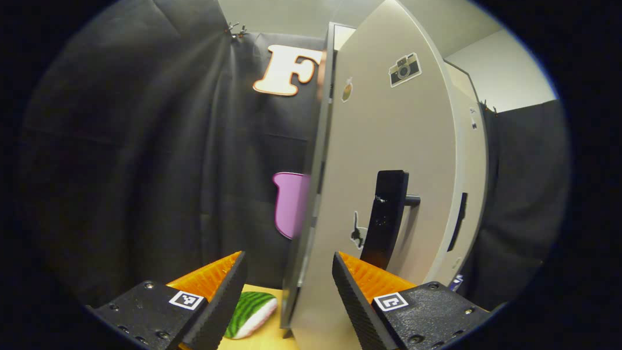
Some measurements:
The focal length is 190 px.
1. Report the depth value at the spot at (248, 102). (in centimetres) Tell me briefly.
Close to 66.6 cm.
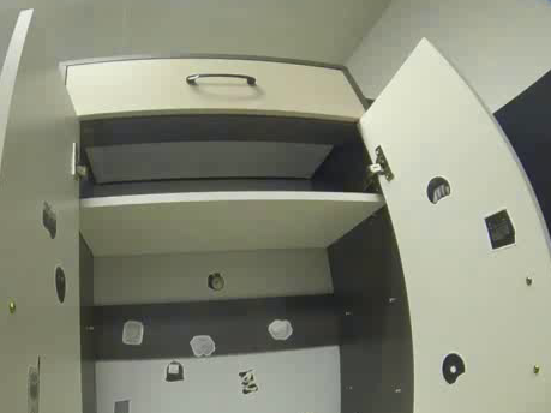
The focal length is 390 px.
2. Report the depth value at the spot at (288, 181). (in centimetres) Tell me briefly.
Close to 86.0 cm.
